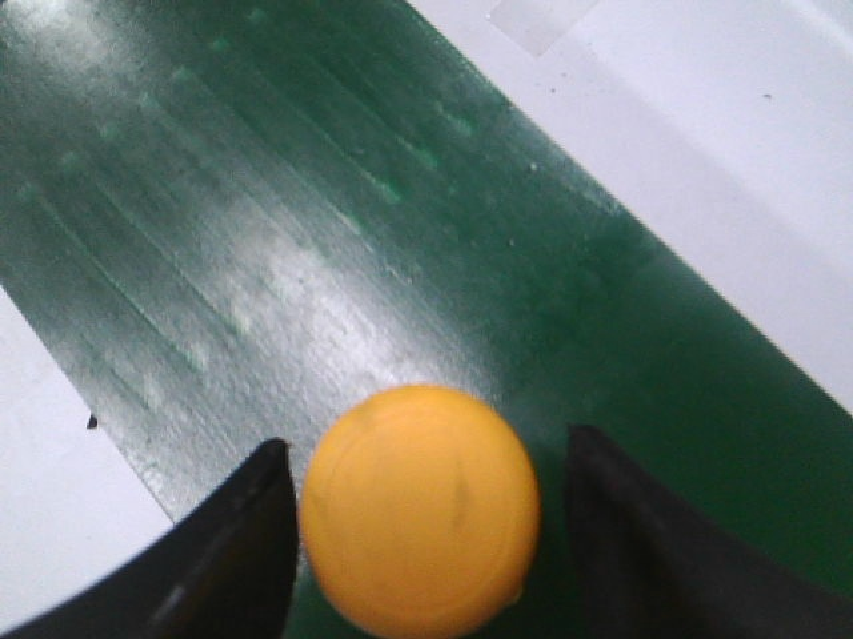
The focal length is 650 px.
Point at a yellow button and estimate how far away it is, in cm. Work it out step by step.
Position in the image: (419, 506)
Edge pixels: (300, 512), (539, 512)
Size in pixels = 539 − 300 = 239 px
Physical size ≈ 3.9 cm
Distance = focal length × physical size / size in pixels = 650 × 3.9 / 239 = 10.6 cm
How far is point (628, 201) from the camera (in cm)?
26.5
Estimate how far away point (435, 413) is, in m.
0.108
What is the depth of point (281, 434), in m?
0.176
